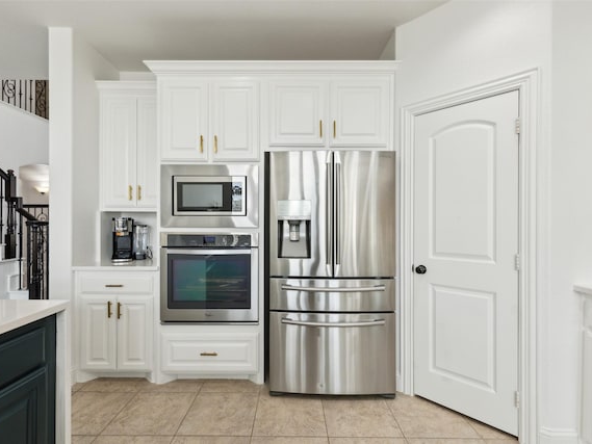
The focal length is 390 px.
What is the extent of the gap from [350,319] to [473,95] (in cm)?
168

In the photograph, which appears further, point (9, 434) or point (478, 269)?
point (478, 269)

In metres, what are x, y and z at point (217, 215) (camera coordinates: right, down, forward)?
(-0.60, -0.05, 2.93)

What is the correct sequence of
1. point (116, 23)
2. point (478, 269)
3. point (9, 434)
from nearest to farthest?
point (9, 434)
point (478, 269)
point (116, 23)

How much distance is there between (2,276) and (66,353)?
342cm

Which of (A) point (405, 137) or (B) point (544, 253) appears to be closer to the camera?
(B) point (544, 253)

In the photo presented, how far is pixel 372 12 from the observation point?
2805mm

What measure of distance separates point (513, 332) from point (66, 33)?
12.5 ft

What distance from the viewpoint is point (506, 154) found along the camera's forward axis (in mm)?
2352

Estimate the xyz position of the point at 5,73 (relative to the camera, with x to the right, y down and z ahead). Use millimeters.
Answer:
(-3010, -1542, 3931)

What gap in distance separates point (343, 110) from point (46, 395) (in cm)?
250

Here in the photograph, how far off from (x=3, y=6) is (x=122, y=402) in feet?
9.65

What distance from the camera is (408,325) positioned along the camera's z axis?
2.84m

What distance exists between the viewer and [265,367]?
3.05 m

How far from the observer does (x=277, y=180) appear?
2753 millimetres

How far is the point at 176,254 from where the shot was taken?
290 cm

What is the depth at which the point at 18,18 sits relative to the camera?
285cm

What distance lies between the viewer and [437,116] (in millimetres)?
2692

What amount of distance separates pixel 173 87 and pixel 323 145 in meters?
1.23

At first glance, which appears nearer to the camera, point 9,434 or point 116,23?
point 9,434

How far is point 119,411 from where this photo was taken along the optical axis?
2.56 m

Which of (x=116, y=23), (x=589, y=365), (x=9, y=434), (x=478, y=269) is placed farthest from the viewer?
(x=116, y=23)

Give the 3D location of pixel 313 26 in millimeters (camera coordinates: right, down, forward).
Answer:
(136, -1520, 3009)
